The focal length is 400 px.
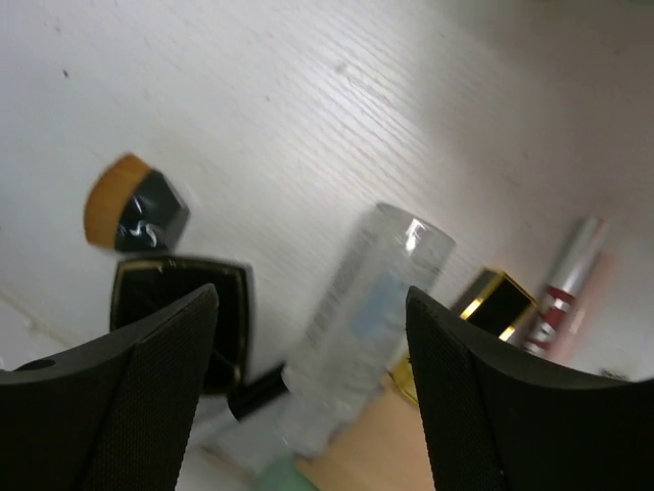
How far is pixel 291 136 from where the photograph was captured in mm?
200

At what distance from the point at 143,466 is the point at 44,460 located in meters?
0.033

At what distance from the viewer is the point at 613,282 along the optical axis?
205 millimetres

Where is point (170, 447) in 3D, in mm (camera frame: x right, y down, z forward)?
(-42, 53, 107)

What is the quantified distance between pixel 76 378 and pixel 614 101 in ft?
0.819

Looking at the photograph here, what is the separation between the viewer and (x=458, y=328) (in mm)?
102

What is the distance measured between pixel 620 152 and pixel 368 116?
130mm

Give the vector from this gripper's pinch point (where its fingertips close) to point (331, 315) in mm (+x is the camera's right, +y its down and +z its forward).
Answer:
(8, 13, 33)

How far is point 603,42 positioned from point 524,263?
0.383 ft

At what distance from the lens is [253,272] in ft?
0.670

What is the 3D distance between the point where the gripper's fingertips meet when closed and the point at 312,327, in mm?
53

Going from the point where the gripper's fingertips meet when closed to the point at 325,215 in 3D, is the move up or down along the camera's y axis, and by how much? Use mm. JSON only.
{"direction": "up", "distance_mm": 35}

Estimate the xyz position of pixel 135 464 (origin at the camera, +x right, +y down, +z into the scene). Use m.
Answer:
(-0.043, 0.047, 0.088)

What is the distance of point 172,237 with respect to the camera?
0.191 metres

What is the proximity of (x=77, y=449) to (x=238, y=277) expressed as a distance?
122 mm

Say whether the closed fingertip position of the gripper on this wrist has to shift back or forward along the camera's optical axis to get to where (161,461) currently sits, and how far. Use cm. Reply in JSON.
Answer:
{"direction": "back", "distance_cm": 4.7}

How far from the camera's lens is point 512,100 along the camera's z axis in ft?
0.655

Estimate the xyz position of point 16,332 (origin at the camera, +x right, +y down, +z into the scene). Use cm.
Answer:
(-16.0, 4.2, 20.4)

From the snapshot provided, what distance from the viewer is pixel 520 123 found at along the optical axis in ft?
0.657

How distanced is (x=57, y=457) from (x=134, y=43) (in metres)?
0.198

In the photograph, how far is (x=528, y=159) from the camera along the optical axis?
0.201m

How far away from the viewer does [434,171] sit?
20.2 centimetres
